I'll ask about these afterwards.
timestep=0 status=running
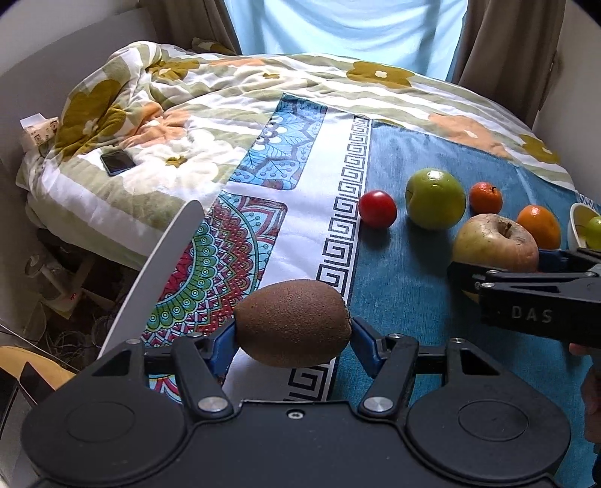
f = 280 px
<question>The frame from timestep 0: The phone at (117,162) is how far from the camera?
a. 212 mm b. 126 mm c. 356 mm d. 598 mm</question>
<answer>d</answer>
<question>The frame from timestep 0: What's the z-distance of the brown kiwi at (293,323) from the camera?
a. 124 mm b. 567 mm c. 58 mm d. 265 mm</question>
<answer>a</answer>
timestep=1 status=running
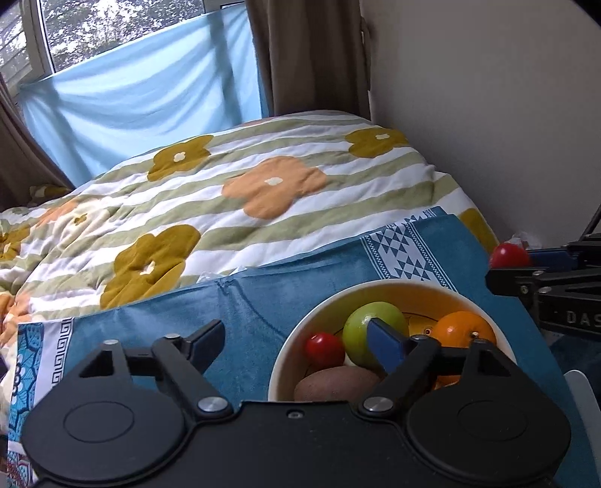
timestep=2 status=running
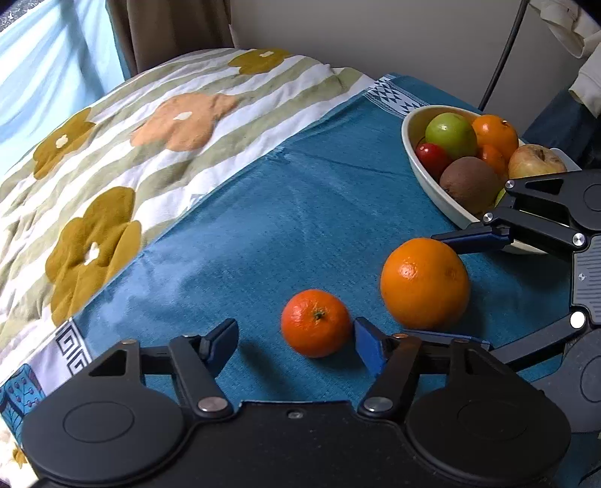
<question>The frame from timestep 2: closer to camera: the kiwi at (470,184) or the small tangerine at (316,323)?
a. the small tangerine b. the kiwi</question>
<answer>a</answer>
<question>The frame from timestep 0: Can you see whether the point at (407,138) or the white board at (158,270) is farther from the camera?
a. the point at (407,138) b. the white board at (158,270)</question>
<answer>a</answer>
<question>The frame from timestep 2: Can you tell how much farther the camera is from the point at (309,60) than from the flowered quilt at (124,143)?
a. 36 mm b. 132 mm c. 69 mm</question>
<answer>b</answer>
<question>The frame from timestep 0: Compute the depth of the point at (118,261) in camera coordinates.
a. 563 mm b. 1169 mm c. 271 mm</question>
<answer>a</answer>
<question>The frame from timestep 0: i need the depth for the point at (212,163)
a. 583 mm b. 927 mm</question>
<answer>a</answer>
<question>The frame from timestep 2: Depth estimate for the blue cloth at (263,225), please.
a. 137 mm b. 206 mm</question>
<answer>b</answer>
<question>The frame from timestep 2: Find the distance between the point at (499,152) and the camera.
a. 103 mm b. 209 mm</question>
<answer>b</answer>
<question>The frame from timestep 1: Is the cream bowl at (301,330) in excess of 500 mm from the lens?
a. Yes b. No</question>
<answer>b</answer>
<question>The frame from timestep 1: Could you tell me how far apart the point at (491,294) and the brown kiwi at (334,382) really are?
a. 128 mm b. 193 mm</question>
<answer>b</answer>
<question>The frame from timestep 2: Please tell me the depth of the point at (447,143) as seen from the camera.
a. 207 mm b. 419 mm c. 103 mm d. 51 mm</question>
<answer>a</answer>
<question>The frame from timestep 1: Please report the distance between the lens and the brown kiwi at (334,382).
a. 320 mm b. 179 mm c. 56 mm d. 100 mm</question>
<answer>b</answer>
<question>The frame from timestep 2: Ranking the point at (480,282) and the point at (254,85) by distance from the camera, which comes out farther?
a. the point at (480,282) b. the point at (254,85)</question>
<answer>b</answer>
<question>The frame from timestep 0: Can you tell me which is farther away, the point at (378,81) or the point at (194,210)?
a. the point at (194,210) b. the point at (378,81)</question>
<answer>b</answer>
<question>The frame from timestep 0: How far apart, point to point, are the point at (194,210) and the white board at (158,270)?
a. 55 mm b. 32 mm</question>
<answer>a</answer>
